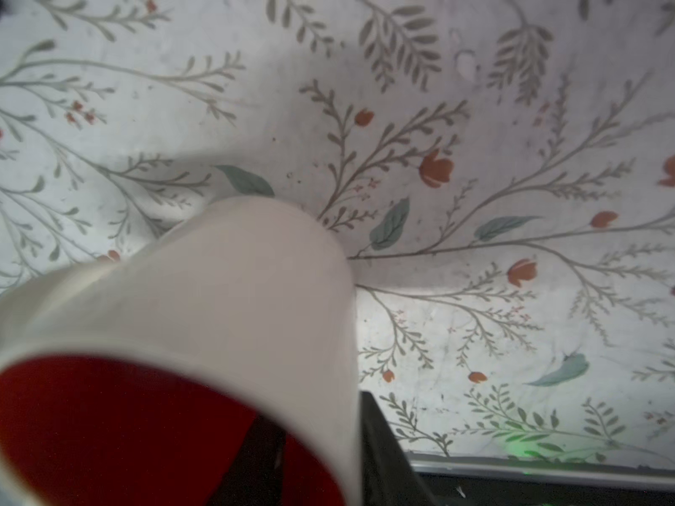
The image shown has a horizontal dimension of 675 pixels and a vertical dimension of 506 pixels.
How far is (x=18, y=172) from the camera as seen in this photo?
0.392 ft

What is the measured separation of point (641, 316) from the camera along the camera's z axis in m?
0.129

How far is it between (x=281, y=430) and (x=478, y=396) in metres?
0.122

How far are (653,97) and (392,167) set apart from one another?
0.083 metres

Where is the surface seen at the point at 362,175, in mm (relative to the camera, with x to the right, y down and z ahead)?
(9, -29, 111)

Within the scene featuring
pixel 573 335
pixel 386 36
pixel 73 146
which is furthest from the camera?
pixel 573 335

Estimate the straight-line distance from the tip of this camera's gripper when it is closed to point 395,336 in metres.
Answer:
0.060

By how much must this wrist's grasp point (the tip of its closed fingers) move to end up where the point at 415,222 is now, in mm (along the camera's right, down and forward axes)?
(39, -60, 23)

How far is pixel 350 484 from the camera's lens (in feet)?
0.209

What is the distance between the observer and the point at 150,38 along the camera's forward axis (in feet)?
0.314

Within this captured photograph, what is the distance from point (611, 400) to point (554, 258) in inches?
3.37

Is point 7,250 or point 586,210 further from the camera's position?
point 7,250

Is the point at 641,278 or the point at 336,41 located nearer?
the point at 336,41

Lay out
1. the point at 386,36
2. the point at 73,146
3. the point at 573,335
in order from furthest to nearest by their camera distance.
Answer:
the point at 573,335, the point at 73,146, the point at 386,36

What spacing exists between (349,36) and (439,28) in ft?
0.095

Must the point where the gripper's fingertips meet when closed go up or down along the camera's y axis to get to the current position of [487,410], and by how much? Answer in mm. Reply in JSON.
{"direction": "down", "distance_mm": 31}

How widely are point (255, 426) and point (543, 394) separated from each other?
0.485 ft

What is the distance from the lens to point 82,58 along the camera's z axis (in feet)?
0.326

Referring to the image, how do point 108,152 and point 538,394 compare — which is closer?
point 108,152

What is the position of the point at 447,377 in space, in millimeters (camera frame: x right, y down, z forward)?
(56, 60, 151)

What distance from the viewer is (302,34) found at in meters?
0.093

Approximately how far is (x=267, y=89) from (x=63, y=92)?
0.277ft

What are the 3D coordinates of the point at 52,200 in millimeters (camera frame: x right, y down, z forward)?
(-135, -23, 124)

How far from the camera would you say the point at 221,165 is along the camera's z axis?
0.113m

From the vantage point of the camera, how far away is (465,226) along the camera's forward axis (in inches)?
4.62

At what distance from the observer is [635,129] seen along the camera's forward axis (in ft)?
0.329

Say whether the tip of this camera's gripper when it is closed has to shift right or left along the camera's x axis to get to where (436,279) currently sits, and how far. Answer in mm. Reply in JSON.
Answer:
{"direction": "right", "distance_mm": 50}
